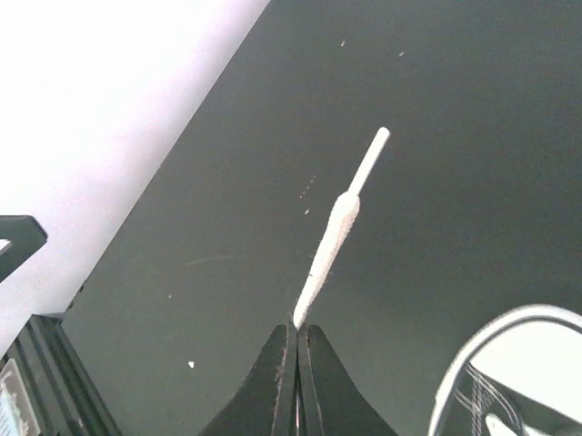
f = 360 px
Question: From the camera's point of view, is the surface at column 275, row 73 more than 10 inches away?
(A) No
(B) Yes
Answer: (B) Yes

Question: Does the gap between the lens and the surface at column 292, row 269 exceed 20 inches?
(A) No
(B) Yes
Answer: (A) No

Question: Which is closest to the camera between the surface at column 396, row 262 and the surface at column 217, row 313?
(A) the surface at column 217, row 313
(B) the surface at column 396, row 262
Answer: (B) the surface at column 396, row 262

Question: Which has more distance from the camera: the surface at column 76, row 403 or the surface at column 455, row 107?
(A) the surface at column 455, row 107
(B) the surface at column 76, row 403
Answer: (B) the surface at column 76, row 403

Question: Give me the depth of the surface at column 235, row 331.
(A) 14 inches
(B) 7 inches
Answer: (A) 14 inches

